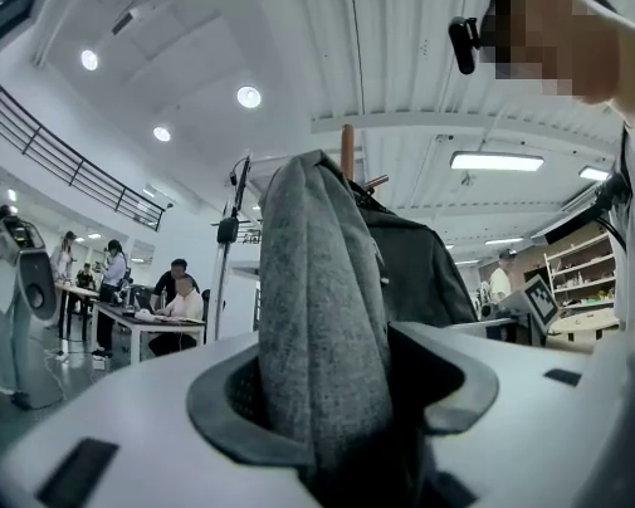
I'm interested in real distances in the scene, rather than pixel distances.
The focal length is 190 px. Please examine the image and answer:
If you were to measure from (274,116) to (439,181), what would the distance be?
81.30 inches

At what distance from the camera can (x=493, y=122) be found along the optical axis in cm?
91.4

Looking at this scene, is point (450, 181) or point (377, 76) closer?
point (377, 76)

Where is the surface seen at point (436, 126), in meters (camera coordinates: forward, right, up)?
(1.121, 0.924, 1.010)

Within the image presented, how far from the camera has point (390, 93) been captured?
1.087m

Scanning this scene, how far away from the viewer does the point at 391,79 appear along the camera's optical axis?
97.8 centimetres

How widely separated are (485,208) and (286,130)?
323.2cm

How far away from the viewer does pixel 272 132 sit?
1.576 metres

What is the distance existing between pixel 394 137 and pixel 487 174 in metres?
1.416

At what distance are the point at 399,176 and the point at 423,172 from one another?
0.970 ft

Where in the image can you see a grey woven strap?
[318, 296]

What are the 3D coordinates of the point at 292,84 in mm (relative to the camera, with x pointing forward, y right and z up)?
(1092, -225, 1225)

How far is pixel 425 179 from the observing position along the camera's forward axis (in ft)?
6.617

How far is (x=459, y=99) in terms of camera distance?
3.195ft

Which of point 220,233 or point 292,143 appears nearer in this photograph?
point 220,233

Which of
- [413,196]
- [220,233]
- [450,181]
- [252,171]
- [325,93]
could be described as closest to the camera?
[220,233]

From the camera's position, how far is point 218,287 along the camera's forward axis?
64.1 centimetres

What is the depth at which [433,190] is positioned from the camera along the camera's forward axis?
221.6 cm
